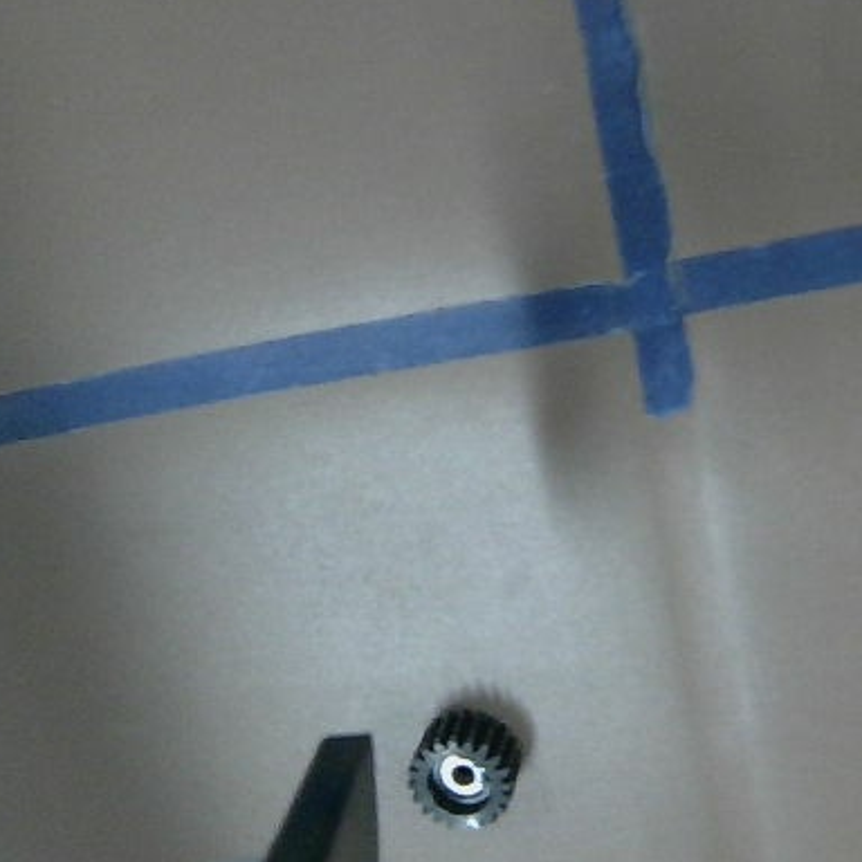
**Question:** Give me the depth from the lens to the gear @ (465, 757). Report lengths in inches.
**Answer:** 8.3

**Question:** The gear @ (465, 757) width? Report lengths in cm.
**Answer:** 2.1

